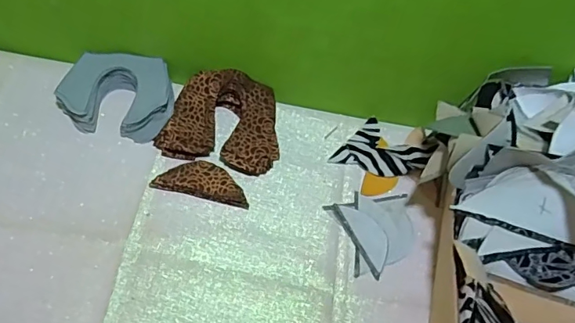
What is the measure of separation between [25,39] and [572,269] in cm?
77.0

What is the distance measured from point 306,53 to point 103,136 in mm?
303

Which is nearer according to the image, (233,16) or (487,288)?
(487,288)

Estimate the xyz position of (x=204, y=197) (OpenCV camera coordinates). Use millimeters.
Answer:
(-112, 48, 636)

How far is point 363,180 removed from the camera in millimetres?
689

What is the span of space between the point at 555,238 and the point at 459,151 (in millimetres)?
127

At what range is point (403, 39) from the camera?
637mm

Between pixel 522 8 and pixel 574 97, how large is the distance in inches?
4.29

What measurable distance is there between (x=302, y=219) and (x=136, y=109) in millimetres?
279

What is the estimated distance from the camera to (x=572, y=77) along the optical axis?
63.1 cm

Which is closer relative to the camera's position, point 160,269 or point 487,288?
point 487,288

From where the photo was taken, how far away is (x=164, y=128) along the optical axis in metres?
0.667

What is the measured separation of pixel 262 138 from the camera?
0.677m

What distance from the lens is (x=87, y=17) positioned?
64.5cm

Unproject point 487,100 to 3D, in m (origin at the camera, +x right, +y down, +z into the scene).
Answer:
(0.226, -0.069, 0.613)

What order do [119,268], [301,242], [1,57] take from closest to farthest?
[119,268]
[301,242]
[1,57]

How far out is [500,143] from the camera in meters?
0.516

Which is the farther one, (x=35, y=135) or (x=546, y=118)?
(x=35, y=135)

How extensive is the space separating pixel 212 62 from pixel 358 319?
40.0 centimetres

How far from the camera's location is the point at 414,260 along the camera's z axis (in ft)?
2.069

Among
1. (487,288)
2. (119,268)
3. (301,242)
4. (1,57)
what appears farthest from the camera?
(1,57)

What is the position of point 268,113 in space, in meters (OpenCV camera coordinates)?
(-0.031, -0.066, 0.700)

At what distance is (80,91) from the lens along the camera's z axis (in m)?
0.662
